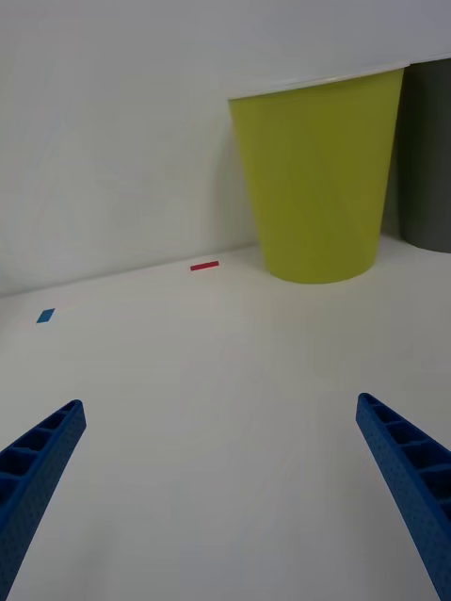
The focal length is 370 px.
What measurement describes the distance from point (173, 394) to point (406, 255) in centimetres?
37.9

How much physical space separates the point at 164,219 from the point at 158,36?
0.803 feet

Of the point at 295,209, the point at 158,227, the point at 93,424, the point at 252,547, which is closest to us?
the point at 252,547

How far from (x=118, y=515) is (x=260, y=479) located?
0.329 feet

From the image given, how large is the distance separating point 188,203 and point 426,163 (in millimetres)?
338

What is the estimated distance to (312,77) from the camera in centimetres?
52.5

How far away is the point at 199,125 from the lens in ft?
1.75

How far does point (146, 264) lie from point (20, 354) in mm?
255

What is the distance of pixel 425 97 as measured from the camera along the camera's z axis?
0.42 m

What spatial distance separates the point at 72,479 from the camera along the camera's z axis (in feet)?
0.91

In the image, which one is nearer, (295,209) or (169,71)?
(295,209)

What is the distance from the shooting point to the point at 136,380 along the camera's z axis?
0.37 meters

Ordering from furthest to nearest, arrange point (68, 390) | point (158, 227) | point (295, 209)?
point (158, 227) → point (295, 209) → point (68, 390)

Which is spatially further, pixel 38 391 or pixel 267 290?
pixel 267 290

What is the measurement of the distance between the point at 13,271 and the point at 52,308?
125 mm

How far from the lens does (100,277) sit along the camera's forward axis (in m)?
0.63

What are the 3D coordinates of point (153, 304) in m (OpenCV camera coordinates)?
(-0.099, 0.006, 0.512)

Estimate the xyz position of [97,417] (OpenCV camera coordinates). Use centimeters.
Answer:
(-11.7, 10.7, 33.4)

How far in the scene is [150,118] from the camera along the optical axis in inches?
20.52

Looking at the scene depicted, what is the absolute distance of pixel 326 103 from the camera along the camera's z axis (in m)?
0.36

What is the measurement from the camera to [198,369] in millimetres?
374

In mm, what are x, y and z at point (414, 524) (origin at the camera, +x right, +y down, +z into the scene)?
(56, 66, 109)

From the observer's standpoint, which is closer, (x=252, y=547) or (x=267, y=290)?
(x=252, y=547)
